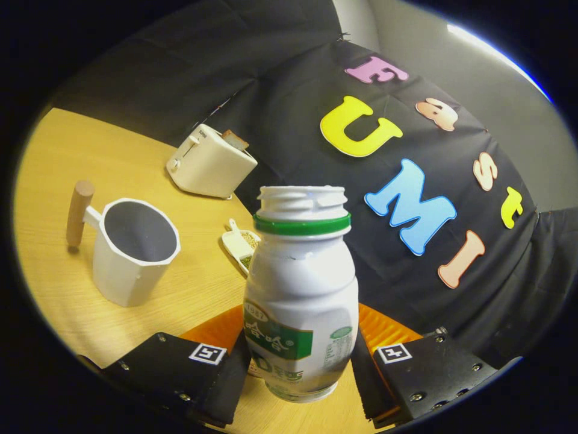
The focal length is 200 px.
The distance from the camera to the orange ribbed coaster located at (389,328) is 0.086 m.
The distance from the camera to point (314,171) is 0.776 m.
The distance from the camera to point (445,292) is 0.562 m.
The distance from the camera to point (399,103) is 0.698 m.
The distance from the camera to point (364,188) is 0.711 m.
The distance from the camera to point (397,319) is 0.609 m.
